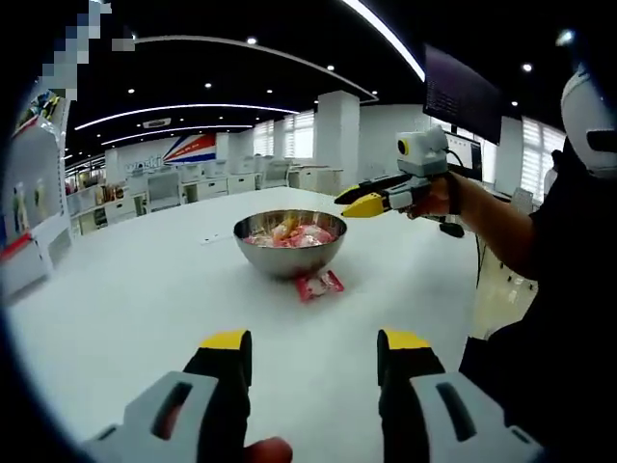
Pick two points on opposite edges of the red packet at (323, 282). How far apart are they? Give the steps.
Actual size ≈ 6.7 cm
Edge pixels: (298, 290), (337, 279)
Size in the image = √((337 - 298)² + (290 - 279)²) = 41 px
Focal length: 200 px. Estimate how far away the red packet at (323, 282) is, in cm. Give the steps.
Depth = focal length · actual size / size in the image = 200 · 6.7 / 41 = 32.7 cm
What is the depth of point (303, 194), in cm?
110.0
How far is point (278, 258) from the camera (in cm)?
28.0
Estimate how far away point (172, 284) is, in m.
0.309
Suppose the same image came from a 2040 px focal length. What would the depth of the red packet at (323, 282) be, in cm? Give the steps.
Depth = focal length · actual size / size in the image = 2040 · 6.7 / 41 = 333.4 cm
